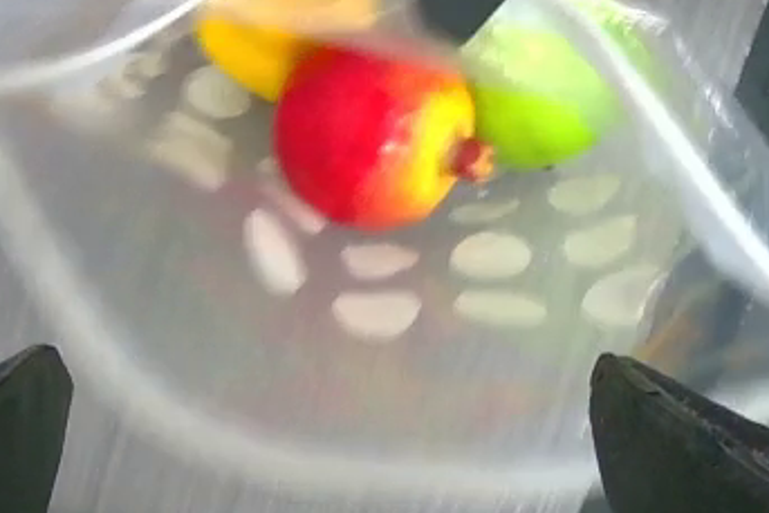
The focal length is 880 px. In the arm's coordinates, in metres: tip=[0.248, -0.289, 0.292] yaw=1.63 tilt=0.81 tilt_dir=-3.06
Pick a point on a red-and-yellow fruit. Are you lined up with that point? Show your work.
Red-and-yellow fruit: pixel (377, 142)
Going straight down, the gripper lands at: (348, 262)
Error right in the picture: about 0.012 m
Error up in the picture: about 0.048 m
Picture right, in the arm's axes = (cos(yaw), sin(yaw)) = (cos(1.63), sin(1.63)) = (-0.059, 0.998)
Picture up, in the arm's axes = (-sin(yaw), cos(yaw)) = (-0.998, -0.059)
Move = error right * picture right + error up * picture up = 0.012 * (-0.059, 0.998) + 0.048 * (-0.998, -0.059) = (-0.049, 0.009) m
Target = tip + move = (0.248, -0.289) + (-0.049, 0.009) = (0.199, -0.280) m
Length of the move = sqrt((-0.049)^2 + 0.009^2) = 0.050 m
Lined up (within 0.02 m)? 0.050 >= 0.02, so no
